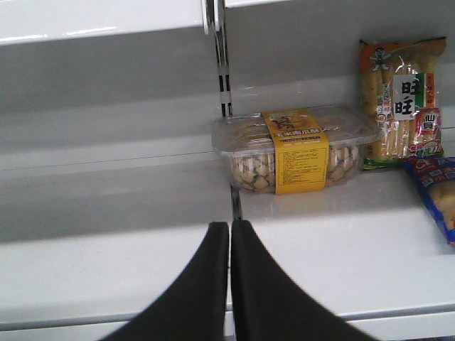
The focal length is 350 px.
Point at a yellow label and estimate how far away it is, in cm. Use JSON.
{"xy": [301, 141], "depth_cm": 47.6}
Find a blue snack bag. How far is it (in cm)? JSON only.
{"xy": [431, 173], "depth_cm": 48.4}
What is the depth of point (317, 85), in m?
0.604
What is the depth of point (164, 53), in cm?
57.3
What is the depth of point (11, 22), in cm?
22.1
